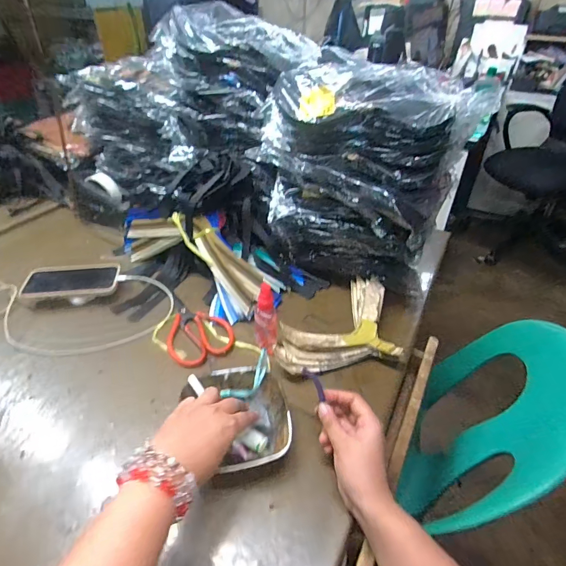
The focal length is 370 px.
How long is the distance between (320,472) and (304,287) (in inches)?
13.18

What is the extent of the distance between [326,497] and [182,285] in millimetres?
440

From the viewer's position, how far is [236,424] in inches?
14.96

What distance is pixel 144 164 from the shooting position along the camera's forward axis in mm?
875

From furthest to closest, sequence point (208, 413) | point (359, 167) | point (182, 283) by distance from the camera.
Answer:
point (182, 283)
point (359, 167)
point (208, 413)

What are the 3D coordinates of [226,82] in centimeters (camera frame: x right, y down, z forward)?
(-9.8, -34.5, 64.4)

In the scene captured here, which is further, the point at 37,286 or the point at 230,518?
the point at 37,286

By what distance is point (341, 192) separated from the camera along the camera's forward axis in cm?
55.0

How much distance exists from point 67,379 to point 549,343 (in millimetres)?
681

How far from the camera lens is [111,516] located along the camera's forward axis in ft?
0.851

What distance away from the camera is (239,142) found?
2.349ft

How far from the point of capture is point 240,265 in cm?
62.3

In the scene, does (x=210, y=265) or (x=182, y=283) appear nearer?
(x=210, y=265)

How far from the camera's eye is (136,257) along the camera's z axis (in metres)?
0.754

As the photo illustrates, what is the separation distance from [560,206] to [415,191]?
2024 mm

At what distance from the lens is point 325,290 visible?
0.683 meters

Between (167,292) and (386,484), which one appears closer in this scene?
(386,484)

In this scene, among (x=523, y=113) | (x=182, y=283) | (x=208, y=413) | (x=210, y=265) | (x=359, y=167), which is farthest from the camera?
(x=523, y=113)

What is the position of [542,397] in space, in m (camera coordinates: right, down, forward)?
(0.360, 0.160, 0.519)

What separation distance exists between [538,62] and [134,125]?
2.438m

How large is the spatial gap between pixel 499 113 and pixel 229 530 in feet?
8.237

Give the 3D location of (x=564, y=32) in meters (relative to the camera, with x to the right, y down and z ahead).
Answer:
(1.523, -1.355, 2.017)

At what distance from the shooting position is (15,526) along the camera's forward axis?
0.387 metres
